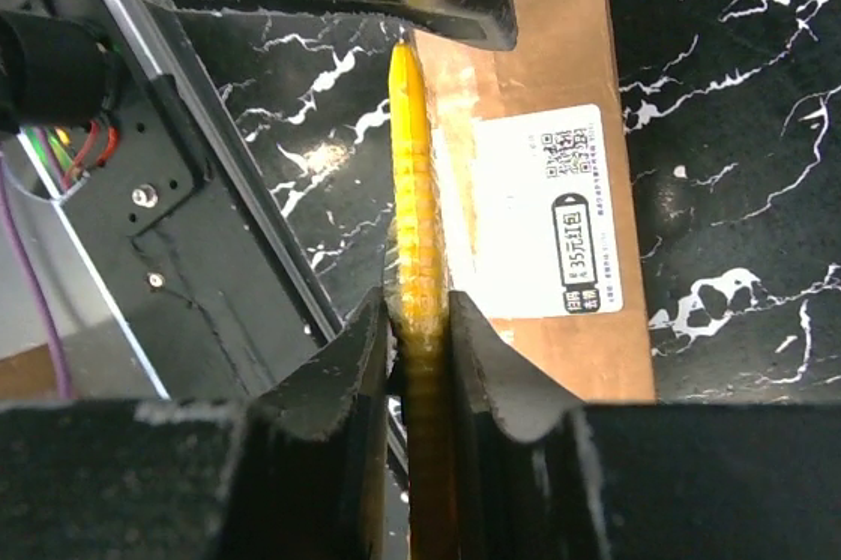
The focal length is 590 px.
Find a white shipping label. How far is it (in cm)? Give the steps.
Pixel: (545, 260)
Endpoints: (534, 114), (550, 316)
Size in the image = sqrt((550 - 534)^2 + (316 - 114)^2) = 203 px
Real size: about 7.5 cm
Distance from the camera = focal length * real size / size in the image = 590 * 7.5 / 203 = 21.8 cm
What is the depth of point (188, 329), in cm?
37.1
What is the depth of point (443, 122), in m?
0.225
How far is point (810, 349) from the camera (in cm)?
26.2
